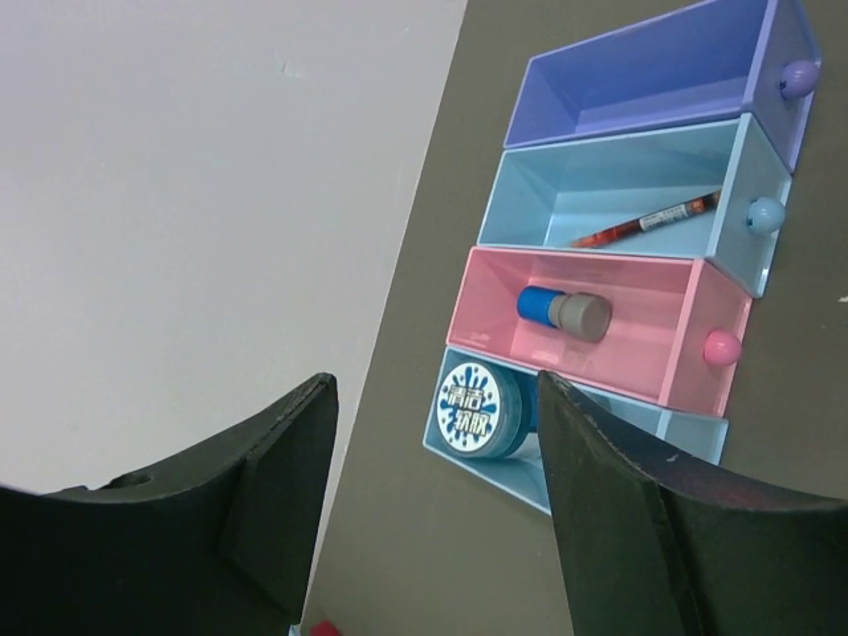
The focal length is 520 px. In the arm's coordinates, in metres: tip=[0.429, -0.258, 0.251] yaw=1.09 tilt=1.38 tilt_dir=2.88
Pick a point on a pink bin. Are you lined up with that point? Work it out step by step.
Pink bin: at (669, 294)
Spot straight below the gripper: (746, 460)
Gap right in the picture ≈ -0.018 m
Gap up in the picture ≈ 0.104 m
Picture right, in the arm's axes = (cos(yaw), sin(yaw)) = (cos(1.09), sin(1.09)) = (0.462, 0.887)
Picture up, in the arm's axes = (-sin(yaw), cos(yaw)) = (-0.887, 0.462)
Move = gap right · picture right + gap up · picture up = -0.018 · (0.462, 0.887) + 0.104 · (-0.887, 0.462) = (-0.101, 0.032) m
New position = tip + move = (0.429, -0.258) + (-0.101, 0.032) = (0.328, -0.226) m
Distance to move = √((-0.101)² + 0.032²) = 0.106 m
Lined up (within 0.02 m)? 0.106 ≥ 0.02, so no
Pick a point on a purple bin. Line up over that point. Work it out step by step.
Purple bin: at (713, 60)
Spot straight below the gripper: (746, 460)
Gap right in the picture ≈ 0.047 m, after correcting for the viewing angle (in raw pixels, the point is left of the landing spot)
Gap up in the picture ≈ 0.238 m
Picture right, in the arm's axes = (cos(yaw), sin(yaw)) = (cos(1.09), sin(1.09)) = (0.462, 0.887)
Picture up, in the arm's axes = (-sin(yaw), cos(yaw)) = (-0.887, 0.462)
Move = gap right · picture right + gap up · picture up = 0.047 · (0.462, 0.887) + 0.238 · (-0.887, 0.462) = (-0.189, 0.152) m
New position = tip + move = (0.429, -0.258) + (-0.189, 0.152) = (0.240, -0.106) m
Distance to move = √((-0.189)² + 0.152²) = 0.243 m
Lined up before moving (within 0.02 m)? 0.243 ≥ 0.02, so no
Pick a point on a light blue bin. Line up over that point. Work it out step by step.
Light blue bin: at (561, 192)
Spot straight below the gripper: (746, 460)
Gap right in the picture ≈ -0.083 m
Gap up in the picture ≈ 0.218 m
Picture right, in the arm's axes = (cos(yaw), sin(yaw)) = (cos(1.09), sin(1.09)) = (0.462, 0.887)
Picture up, in the arm's axes = (-sin(yaw), cos(yaw)) = (-0.887, 0.462)
Move = gap right · picture right + gap up · picture up = -0.083 · (0.462, 0.887) + 0.218 · (-0.887, 0.462) = (-0.232, 0.027) m
New position = tip + move = (0.429, -0.258) + (-0.232, 0.027) = (0.197, -0.231) m
Distance to move = √((-0.232)² + 0.027²) = 0.234 m
Lined up before moving (within 0.02 m)? 0.234 ≥ 0.02, so no
